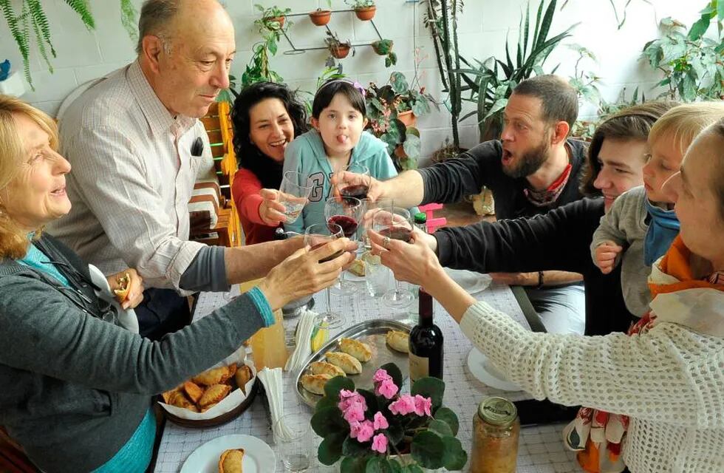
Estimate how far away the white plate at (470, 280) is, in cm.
173.8
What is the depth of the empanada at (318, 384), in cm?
125.0
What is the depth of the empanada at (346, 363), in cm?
132.8
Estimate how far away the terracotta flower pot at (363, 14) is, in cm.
380.5
